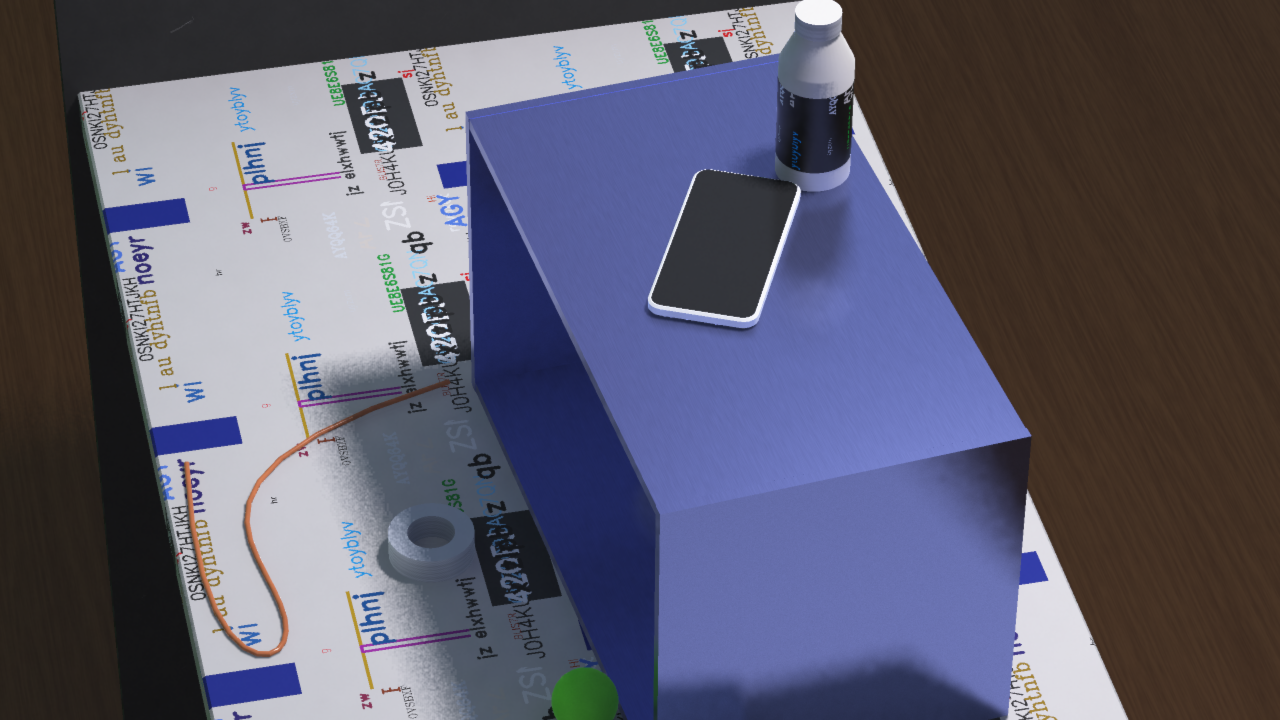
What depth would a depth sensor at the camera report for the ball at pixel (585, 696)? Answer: 2.8 m
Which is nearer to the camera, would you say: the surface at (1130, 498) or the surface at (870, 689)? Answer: the surface at (870, 689)
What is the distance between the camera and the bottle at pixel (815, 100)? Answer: 2.8 m
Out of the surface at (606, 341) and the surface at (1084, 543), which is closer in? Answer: the surface at (606, 341)
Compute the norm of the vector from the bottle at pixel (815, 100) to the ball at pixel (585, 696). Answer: 0.4 m
